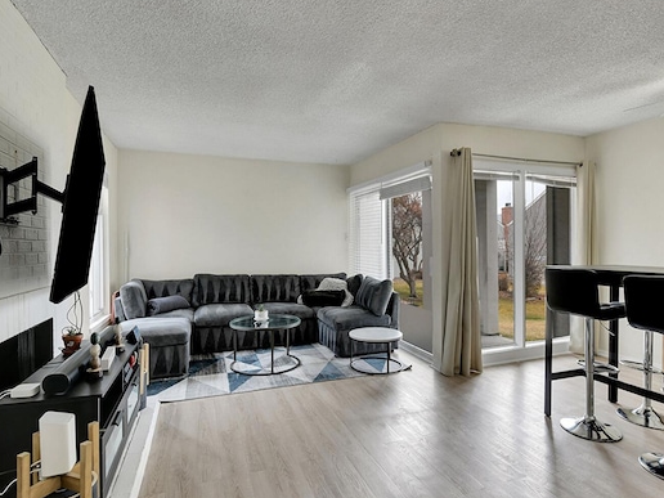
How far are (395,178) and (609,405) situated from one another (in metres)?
3.23

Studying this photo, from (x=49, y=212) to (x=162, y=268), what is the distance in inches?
112

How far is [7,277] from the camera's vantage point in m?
2.00

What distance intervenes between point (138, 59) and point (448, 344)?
3.61 meters

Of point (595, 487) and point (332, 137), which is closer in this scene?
point (595, 487)

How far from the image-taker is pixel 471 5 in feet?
7.01

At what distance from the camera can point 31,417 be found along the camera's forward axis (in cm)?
159

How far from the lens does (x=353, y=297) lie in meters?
5.34

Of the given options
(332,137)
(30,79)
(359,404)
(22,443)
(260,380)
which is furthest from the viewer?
(332,137)

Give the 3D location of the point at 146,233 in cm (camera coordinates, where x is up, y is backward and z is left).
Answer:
(20, -536, 259)

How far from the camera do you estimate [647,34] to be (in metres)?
2.41

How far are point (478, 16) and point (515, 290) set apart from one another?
3.13 metres

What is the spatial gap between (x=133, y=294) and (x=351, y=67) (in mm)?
3366

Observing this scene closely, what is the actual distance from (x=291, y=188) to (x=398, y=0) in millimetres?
4109

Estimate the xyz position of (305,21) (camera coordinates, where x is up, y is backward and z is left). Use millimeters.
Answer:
(1311, -2286, 150)

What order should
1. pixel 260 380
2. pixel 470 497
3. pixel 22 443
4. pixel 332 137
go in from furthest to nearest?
pixel 332 137 > pixel 260 380 > pixel 470 497 > pixel 22 443

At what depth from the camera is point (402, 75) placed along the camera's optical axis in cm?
298

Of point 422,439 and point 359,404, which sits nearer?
point 422,439

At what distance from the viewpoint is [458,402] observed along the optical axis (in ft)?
10.3

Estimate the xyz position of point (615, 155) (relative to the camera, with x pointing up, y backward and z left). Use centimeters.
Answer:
(104, -430, -318)

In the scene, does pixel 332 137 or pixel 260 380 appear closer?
pixel 260 380

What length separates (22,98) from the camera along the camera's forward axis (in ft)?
7.54

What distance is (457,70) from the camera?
2.90 metres
